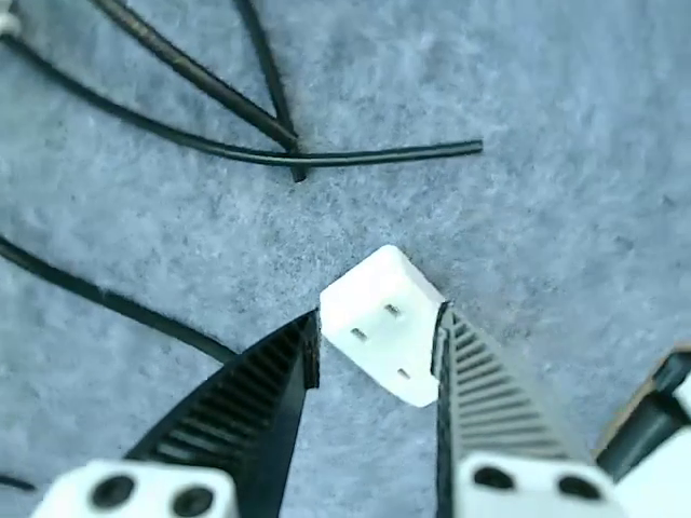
Please determine how far apart the point at column 202, row 262 and the point at column 127, row 494 are. Report lengths in centimetres. Answer in a sentence. -> The distance of the point at column 202, row 262 from the point at column 127, row 494 is about 9.4 centimeters.
From the camera's point of view, how much farther is the point at column 69, row 381 than the point at column 230, row 207 in centimetres? Answer in a sentence. -> The point at column 69, row 381 sits deeper in the scene than the point at column 230, row 207, by 3.1 centimeters.
Taking depth into account, what's the distance between the point at column 69, row 381 and the point at column 11, row 297 in centimetres? Answer in a sentence. -> The segment joining the point at column 69, row 381 and the point at column 11, row 297 has a length of 3.7 centimeters.
What's the distance between the point at column 287, row 390 and the point at column 511, row 237 in centimetres? Answer in a sentence. -> The point at column 511, row 237 lies at a distance from the point at column 287, row 390 of about 8.5 centimeters.
For this image, determine the depth of the point at column 511, row 237. Report lengths in centimetres. Answer in a sentence. -> Judging by eye, the point at column 511, row 237 is 14.9 centimeters from the camera.
Quick one: depth of the point at column 202, row 262 in centimetres? Answer in a sentence. -> Seen from the camera, the point at column 202, row 262 lies at a depth of 15.9 centimeters.
distance from camera to the point at column 127, row 494 in centimetres? Answer in a sentence. -> The image puts the point at column 127, row 494 at a depth of 7.2 centimeters.
